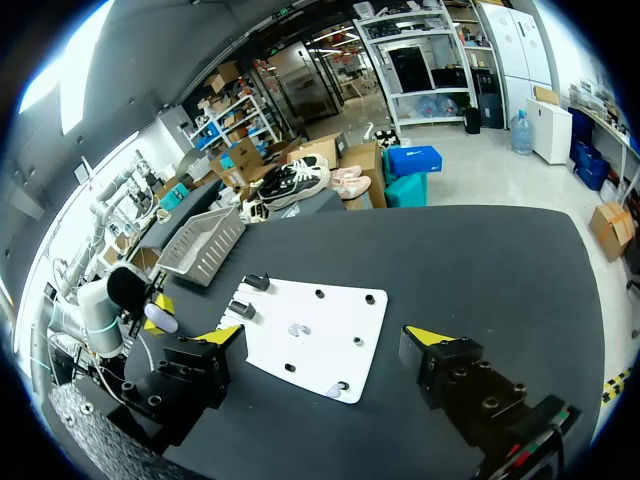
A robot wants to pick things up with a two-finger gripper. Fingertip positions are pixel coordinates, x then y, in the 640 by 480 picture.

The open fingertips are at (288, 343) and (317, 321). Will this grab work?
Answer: Yes

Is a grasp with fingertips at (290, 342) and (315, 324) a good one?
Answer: Yes

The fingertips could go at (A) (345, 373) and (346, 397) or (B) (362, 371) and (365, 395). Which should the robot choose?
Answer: A

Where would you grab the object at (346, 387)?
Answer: [[342, 369], [346, 402]]

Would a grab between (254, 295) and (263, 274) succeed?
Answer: Yes

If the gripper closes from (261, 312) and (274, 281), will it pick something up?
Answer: No

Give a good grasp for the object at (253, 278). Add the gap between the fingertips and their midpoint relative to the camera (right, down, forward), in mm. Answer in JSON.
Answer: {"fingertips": [[254, 299], [266, 271]], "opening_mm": 62, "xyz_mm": [-120, 64, 382]}

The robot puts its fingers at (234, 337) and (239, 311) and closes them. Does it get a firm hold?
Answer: No

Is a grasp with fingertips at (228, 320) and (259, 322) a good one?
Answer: No

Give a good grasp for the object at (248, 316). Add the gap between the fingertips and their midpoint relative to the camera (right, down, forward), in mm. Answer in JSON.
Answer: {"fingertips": [[237, 326], [254, 298]], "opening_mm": 62, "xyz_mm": [-140, 110, 349]}

